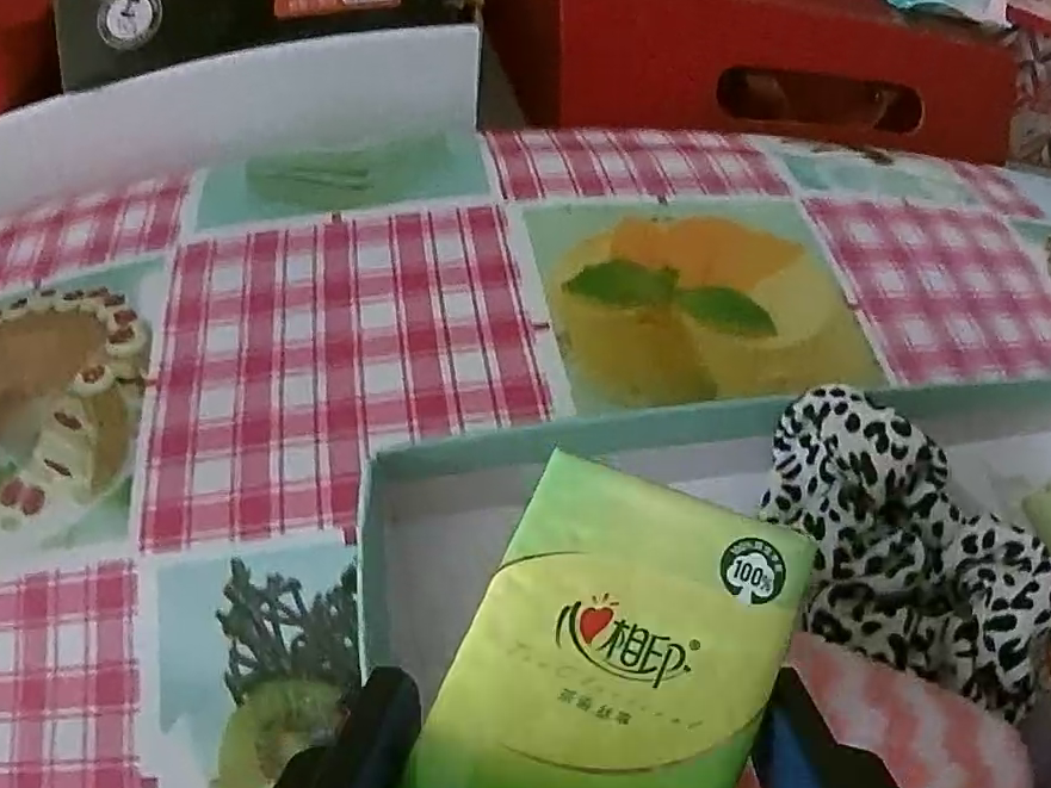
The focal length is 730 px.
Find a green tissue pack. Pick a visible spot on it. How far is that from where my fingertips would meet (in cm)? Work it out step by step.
Where the fingertips would meet: at (576, 688), depth ≈ 13.1 cm
Green tissue pack: at (604, 692), depth ≈ 10.2 cm
Forward = object depth − fingertip depth = 10.2 − 13.1 = -2.9 cm
Right of the fingertips ≈ 0.4 cm
Down from the fingertips ≈ -0.7 cm
Straight-line distance = √(forward² + right² + down²) = √((-2.9)² + 0.4² + (-0.7)²) = 3.0 cm
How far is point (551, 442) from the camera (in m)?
0.18
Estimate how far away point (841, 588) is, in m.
0.17
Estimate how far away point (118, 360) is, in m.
0.21
